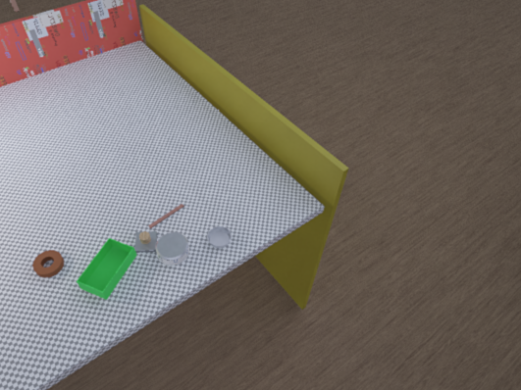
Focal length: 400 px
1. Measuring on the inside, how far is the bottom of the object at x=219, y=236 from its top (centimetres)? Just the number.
2
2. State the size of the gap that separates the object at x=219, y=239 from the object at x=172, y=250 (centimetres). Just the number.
5
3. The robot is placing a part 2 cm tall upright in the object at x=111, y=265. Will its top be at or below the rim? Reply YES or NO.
YES
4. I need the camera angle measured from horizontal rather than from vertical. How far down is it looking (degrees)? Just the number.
50
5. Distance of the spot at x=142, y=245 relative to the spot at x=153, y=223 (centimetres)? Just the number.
8
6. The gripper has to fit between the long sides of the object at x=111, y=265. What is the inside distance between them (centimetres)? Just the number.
7
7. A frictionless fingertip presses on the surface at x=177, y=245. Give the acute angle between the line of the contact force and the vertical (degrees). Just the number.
0
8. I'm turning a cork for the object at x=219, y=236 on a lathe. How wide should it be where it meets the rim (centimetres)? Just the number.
6
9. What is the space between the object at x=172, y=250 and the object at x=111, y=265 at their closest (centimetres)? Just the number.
5
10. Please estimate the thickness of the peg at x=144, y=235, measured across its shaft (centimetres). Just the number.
3
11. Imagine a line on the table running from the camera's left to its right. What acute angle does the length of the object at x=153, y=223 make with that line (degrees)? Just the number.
45
